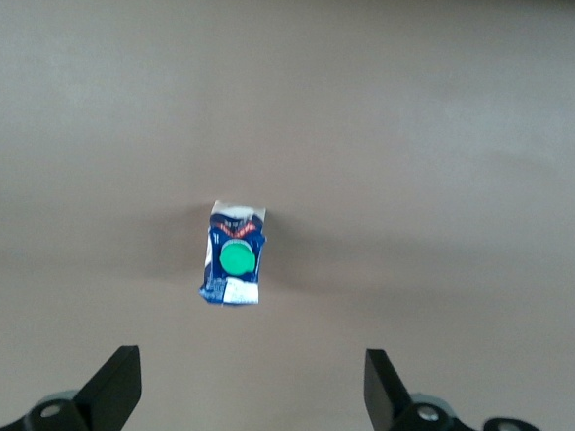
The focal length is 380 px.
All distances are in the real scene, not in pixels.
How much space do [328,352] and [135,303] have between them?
313 mm

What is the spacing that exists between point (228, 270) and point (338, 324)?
0.287 meters

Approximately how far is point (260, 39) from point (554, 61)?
0.431 meters

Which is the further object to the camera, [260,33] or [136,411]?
[136,411]

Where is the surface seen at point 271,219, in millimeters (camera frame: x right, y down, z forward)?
(-24, 6, 569)

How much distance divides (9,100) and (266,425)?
62.4 centimetres

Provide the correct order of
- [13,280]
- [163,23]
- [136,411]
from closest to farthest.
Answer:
[163,23], [13,280], [136,411]

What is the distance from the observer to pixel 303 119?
548 mm

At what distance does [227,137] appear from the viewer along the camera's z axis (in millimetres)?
543

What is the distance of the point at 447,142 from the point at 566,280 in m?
0.312

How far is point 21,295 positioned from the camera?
0.557m

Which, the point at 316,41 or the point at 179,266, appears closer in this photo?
the point at 316,41

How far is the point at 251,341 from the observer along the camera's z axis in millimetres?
599

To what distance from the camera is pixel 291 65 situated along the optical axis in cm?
53.4

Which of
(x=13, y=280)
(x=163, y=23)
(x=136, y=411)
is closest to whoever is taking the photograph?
(x=163, y=23)

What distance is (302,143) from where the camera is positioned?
0.554m

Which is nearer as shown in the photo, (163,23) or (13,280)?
(163,23)

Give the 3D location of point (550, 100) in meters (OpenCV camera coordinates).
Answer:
(0.393, -0.173, 0.573)

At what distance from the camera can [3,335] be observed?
565 mm

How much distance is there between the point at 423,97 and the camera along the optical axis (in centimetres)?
55.7

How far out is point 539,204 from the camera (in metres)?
0.599

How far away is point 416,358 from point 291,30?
1.784 feet

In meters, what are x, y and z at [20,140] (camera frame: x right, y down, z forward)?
(-0.371, -0.104, 0.520)
